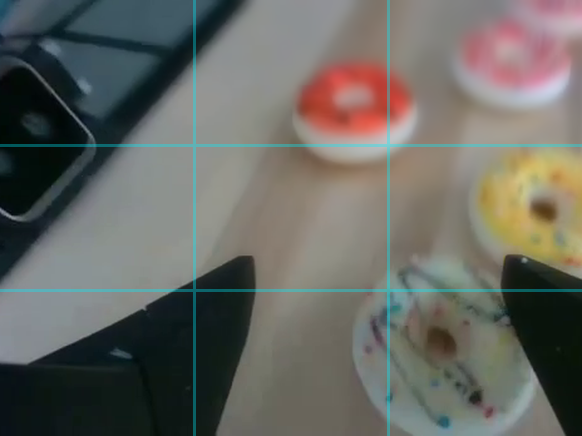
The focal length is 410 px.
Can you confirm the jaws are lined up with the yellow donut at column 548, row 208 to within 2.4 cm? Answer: no
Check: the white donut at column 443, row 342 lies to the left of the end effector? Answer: no
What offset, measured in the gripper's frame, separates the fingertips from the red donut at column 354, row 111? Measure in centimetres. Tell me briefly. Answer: Looks like 0.9 cm left, 3.6 cm up and 6.2 cm forward.
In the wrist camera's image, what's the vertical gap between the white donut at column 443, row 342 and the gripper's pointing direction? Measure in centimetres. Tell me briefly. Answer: Just 1.4 cm down.
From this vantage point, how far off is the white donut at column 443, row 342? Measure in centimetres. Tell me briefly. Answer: Somewhere near 10.5 cm.
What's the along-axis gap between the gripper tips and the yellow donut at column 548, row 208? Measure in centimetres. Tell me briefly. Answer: 2.9 cm along the approach axis.
